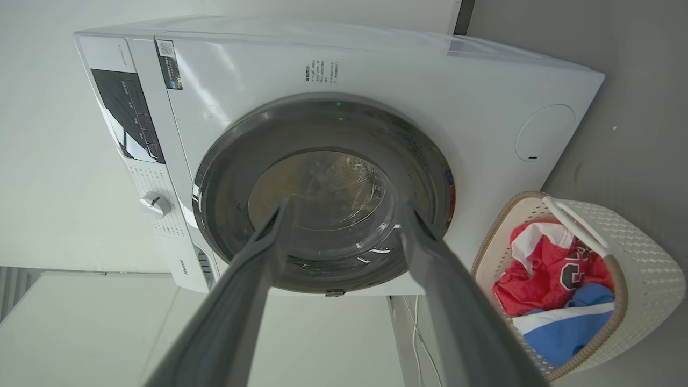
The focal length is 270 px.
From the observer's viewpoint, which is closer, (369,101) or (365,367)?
(369,101)

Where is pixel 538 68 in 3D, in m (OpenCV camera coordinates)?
(0.311, -0.192, 0.406)

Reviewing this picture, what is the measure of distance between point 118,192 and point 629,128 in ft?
5.490

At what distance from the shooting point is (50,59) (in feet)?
2.800

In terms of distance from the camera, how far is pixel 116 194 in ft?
3.887

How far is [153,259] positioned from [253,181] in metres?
1.362

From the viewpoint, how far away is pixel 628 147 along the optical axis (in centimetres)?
41.4

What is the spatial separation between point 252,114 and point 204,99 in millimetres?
87

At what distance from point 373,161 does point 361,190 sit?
0.126 meters

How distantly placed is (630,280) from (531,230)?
7.83 inches

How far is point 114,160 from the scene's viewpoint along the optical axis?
107.9 centimetres

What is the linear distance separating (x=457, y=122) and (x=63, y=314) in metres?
1.965

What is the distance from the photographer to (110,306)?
134.1cm

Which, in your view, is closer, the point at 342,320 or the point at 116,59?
the point at 116,59

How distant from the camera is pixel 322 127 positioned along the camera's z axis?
1.297 ft

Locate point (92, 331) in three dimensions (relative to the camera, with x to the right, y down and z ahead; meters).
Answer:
(-1.215, 0.692, 1.235)

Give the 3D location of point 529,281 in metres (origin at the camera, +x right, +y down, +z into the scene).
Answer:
(0.351, 0.169, 0.483)

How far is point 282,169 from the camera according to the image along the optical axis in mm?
498

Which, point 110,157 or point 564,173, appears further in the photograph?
point 110,157

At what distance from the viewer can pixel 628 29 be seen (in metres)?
0.406

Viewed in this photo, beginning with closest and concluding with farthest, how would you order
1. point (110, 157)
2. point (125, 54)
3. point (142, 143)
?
1. point (125, 54)
2. point (142, 143)
3. point (110, 157)

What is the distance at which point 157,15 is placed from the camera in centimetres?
79.7

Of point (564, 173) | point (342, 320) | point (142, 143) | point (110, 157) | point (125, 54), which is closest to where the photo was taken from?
point (125, 54)
